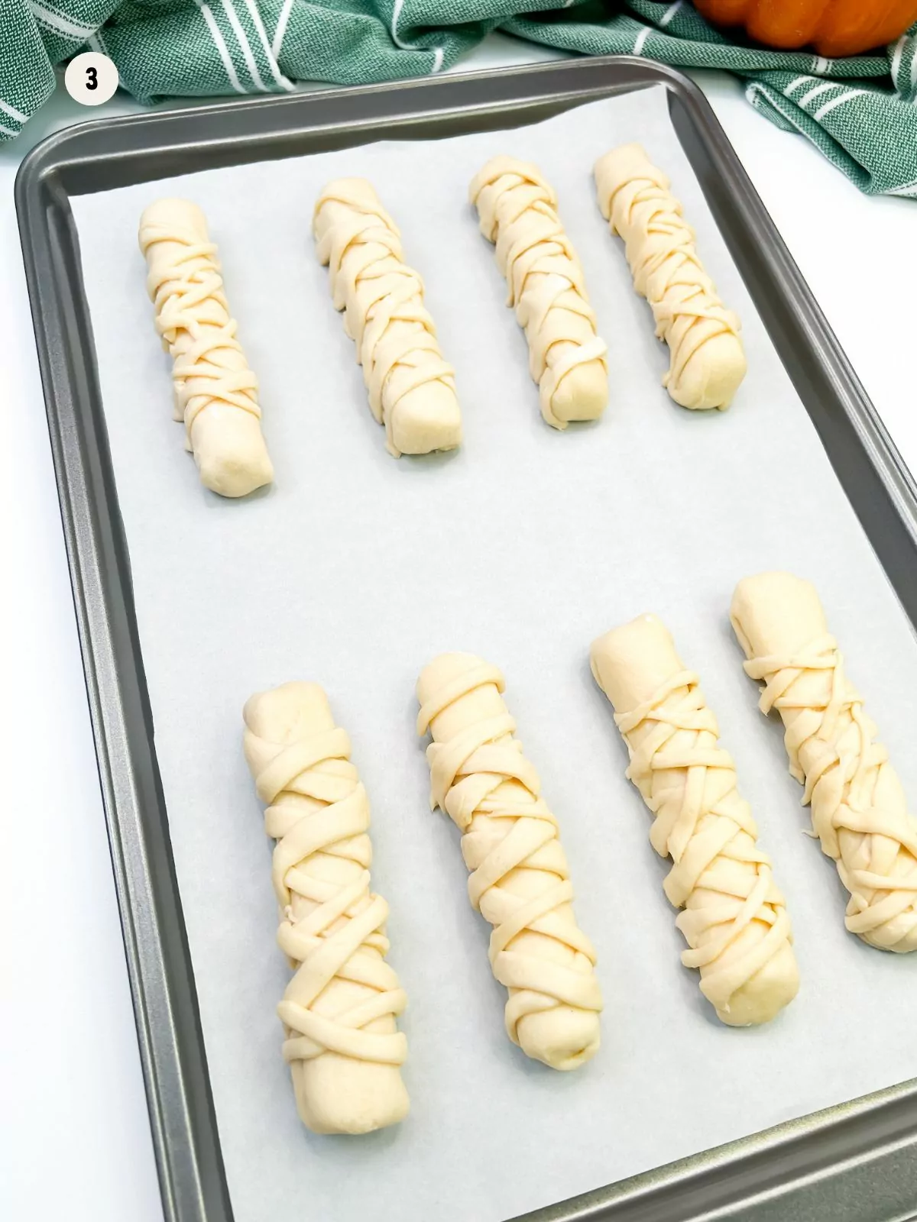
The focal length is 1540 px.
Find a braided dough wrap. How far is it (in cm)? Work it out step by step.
Location: (328, 918)
Opposite edges: (291, 683), (361, 1130)
Span in pixels = sqrt((361 - 291)^2 + (1130 - 683)^2) = 452 px
Real span ≈ 12.8 cm
Distance from the camera = focal length * real span / span in pixels = 1540 * 12.8 / 452 = 43.6 cm
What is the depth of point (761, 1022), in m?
0.440
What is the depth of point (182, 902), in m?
0.448
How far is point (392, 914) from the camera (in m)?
0.455
